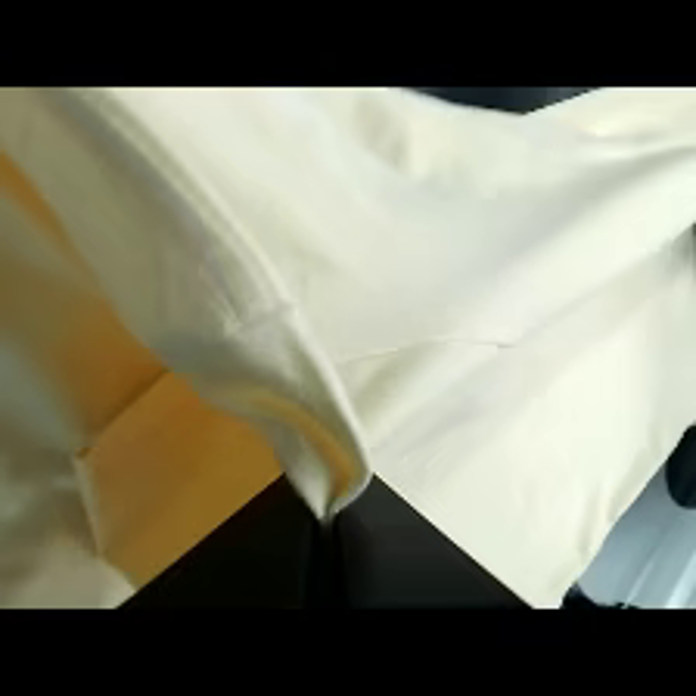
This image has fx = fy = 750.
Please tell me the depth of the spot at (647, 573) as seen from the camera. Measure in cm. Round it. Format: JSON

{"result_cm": 63}

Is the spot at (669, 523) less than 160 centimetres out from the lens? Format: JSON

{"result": true}

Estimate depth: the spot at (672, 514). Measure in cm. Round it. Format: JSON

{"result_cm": 66}

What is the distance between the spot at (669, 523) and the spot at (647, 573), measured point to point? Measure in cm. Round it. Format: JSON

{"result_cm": 6}

